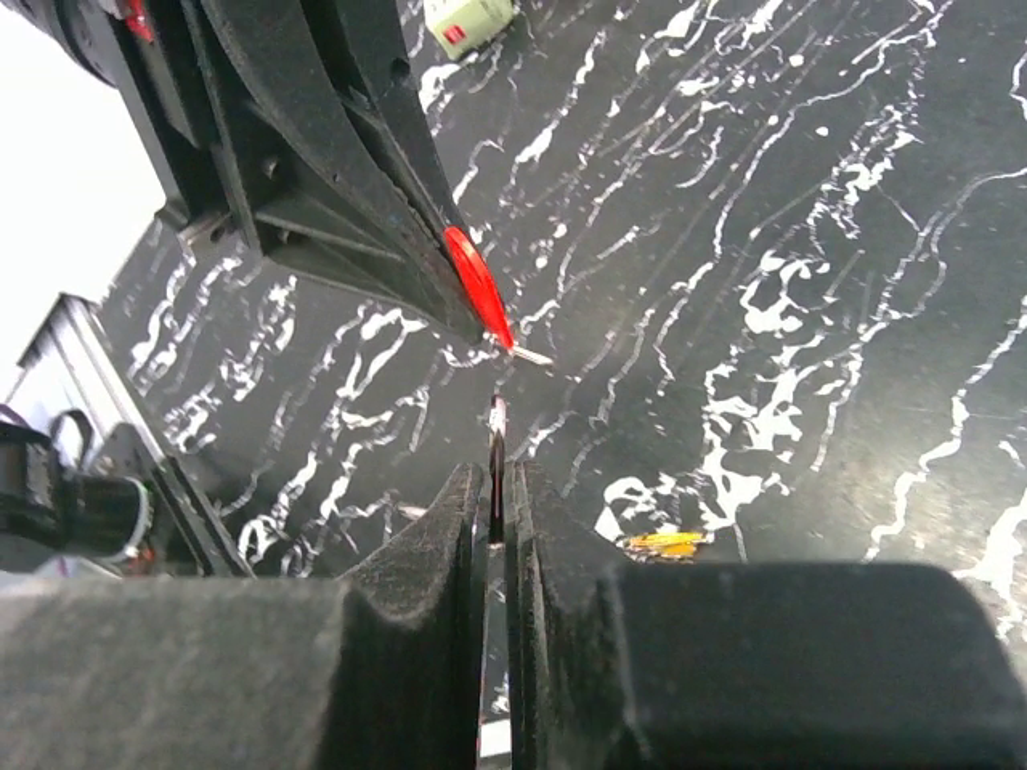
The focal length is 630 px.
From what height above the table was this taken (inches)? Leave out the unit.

12.0

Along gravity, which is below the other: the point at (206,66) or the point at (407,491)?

point at (407,491)

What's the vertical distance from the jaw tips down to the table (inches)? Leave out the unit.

7.0

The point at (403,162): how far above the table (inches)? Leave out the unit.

7.4

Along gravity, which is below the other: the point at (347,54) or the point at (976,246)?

point at (976,246)

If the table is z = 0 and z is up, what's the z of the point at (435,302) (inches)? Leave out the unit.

6.1

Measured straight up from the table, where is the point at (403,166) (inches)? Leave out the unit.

7.4

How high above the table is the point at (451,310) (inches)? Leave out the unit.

6.1

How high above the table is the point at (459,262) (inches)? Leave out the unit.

6.6

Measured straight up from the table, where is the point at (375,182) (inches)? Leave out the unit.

7.6

